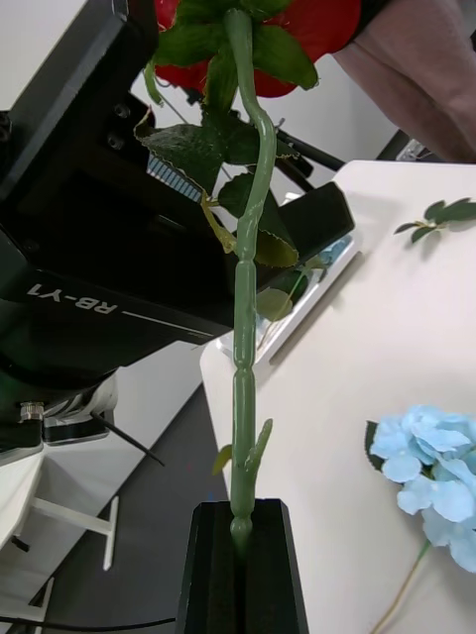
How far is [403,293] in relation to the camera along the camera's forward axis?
630mm

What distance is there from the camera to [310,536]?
533 millimetres

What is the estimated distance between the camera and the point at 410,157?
7.048ft

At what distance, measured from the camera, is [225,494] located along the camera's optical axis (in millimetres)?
2017

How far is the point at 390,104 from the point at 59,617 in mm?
3861

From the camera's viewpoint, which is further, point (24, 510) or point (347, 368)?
point (24, 510)

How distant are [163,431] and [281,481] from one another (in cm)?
258.3

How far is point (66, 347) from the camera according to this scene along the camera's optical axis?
154 mm

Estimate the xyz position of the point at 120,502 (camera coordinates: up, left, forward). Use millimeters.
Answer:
(-1462, 891, 3065)

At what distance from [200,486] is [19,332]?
2324 millimetres

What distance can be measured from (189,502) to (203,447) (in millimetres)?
334

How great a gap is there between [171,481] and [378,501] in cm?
234.3

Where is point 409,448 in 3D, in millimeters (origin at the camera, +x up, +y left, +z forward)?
(-130, -176, 387)

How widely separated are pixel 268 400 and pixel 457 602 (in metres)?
0.462

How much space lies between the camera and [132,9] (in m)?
0.085

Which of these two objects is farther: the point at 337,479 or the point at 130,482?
the point at 130,482

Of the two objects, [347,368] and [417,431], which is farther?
[347,368]

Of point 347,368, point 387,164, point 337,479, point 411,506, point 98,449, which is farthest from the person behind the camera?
point 98,449

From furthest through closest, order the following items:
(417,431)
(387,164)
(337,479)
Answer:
1. (387,164)
2. (337,479)
3. (417,431)

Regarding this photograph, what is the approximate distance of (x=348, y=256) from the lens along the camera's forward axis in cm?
76.7

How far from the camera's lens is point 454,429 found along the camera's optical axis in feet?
1.236

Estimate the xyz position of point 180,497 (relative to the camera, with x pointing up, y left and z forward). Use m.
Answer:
(-1.096, 0.318, 2.367)

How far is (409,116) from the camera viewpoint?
1469 mm
